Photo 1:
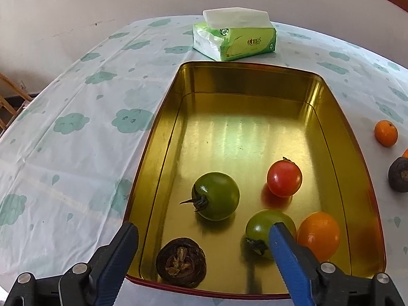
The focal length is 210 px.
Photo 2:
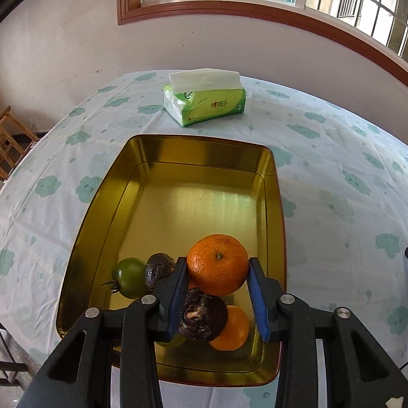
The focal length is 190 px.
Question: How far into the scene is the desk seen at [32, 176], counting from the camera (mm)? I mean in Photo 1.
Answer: Around 204mm

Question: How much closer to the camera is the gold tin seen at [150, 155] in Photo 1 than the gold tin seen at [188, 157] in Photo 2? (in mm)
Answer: 78mm

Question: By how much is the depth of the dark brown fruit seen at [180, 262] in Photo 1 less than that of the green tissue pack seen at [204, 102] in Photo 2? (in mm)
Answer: 153mm

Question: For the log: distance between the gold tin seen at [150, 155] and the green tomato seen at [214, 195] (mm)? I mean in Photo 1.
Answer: Around 59mm

